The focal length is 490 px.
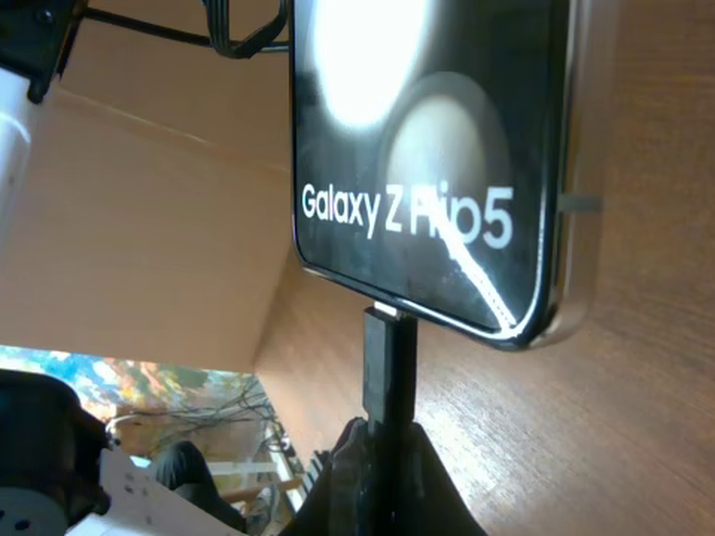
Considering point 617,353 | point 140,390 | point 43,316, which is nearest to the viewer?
point 617,353

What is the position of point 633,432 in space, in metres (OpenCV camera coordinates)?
(0.192, 0.115, 0.321)

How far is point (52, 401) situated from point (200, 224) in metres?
0.556

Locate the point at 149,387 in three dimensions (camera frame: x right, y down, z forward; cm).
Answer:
(-99.8, 57.9, 240.6)

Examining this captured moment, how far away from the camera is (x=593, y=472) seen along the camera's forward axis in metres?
0.339

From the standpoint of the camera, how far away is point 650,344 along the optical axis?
32.3 cm

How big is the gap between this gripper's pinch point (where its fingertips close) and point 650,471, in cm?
30.1

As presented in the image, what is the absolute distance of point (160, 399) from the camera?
2.421m

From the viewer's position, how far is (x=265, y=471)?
2.485m

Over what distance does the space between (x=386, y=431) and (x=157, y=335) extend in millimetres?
865

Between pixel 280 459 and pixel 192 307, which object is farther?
pixel 280 459

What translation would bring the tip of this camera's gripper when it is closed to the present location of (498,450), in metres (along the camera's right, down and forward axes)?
(0.118, 0.127, 0.323)

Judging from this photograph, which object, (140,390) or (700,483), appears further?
(140,390)

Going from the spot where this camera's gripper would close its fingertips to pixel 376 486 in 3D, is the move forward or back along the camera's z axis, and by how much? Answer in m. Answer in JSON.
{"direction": "back", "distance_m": 0.021}

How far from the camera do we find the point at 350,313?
0.682m

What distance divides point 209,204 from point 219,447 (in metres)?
2.000

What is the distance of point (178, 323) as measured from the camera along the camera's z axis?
34.55 inches

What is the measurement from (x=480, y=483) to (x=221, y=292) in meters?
0.599

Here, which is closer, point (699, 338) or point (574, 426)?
point (699, 338)

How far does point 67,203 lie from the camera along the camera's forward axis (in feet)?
2.440

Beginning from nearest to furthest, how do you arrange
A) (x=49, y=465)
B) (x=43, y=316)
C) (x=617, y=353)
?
1. (x=49, y=465)
2. (x=617, y=353)
3. (x=43, y=316)

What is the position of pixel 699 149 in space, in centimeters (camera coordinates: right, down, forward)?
(24.0, -8.3, 32.0)

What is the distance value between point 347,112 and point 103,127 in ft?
2.479

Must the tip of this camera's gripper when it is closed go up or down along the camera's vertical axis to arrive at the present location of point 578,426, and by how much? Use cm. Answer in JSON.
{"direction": "down", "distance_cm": 8.7}

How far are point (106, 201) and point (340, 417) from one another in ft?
1.580

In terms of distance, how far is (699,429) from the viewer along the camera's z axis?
0.940 feet

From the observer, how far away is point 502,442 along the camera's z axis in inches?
16.33
